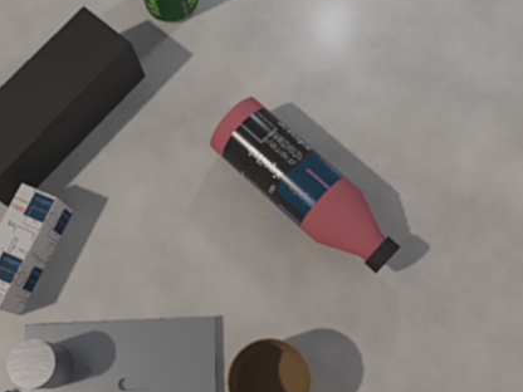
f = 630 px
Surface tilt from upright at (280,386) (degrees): 90
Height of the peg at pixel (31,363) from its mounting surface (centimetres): 5
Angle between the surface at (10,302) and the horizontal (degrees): 89
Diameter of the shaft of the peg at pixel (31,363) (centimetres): 4
